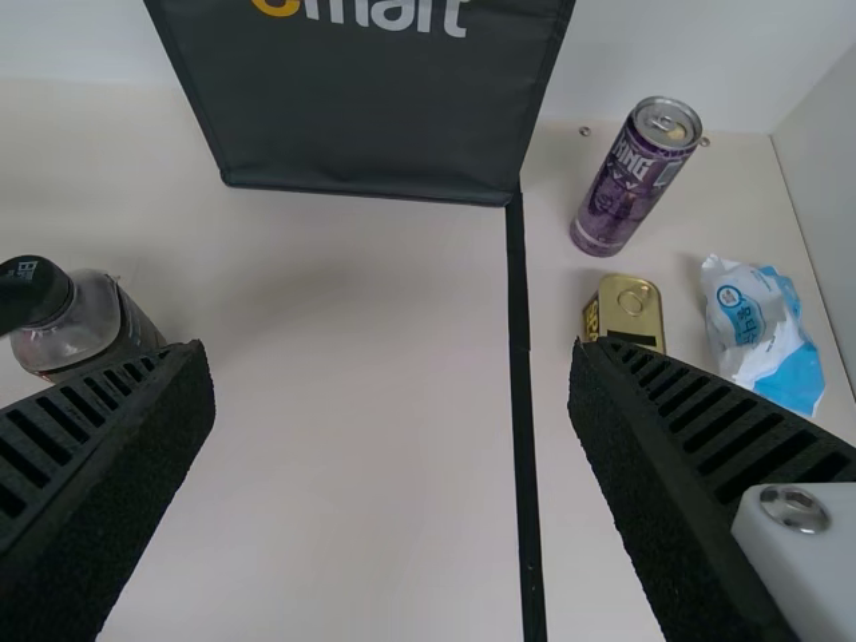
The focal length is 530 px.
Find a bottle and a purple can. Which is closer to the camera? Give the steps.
Bottle: at (72, 321), depth ≈ 31.1 cm
Purple can: at (661, 133), depth ≈ 39.4 cm
Comparison: 31.1 < 39.4
Closer: bottle
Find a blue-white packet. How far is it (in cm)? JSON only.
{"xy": [763, 348], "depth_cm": 41.9}
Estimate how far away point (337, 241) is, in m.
0.506
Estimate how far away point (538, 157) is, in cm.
56.9
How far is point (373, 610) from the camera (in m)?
0.376
